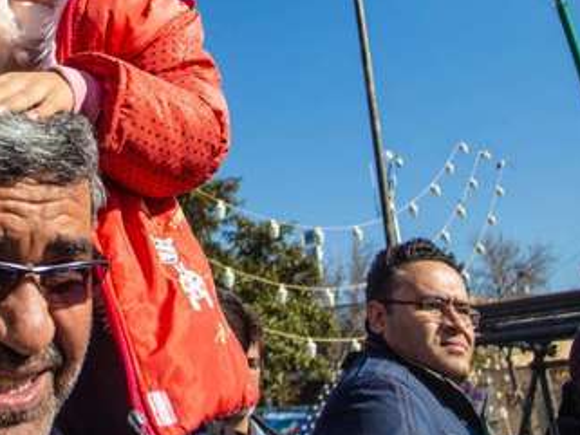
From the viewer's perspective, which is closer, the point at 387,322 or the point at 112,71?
the point at 112,71

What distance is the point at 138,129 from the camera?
1.75 metres

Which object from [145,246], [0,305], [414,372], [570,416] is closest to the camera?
[0,305]

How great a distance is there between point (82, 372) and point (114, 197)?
435mm

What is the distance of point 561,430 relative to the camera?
5437 millimetres

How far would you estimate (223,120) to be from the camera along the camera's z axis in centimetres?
197

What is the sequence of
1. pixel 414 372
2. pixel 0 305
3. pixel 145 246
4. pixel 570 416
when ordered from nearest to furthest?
pixel 0 305, pixel 145 246, pixel 414 372, pixel 570 416

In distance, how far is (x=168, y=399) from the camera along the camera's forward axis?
5.77 feet

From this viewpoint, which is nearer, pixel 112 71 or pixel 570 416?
pixel 112 71

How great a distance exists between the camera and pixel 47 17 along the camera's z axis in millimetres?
1986

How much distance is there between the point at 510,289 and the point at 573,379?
1215 inches

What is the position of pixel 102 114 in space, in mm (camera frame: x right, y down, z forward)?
(-436, -237, 1742)

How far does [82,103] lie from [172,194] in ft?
1.23

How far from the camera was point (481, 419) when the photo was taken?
11.3ft

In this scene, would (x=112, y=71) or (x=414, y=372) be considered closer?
(x=112, y=71)

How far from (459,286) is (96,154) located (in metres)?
2.34

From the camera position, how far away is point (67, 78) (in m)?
1.67

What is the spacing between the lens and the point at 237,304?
4.67 meters

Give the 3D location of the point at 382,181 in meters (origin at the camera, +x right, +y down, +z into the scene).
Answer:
(1.12, -0.48, 9.87)

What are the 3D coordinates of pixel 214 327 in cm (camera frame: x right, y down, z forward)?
(-19, 27, 197)

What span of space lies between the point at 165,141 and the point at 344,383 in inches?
67.5

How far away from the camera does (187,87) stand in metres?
2.00

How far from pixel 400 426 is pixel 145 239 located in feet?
4.45
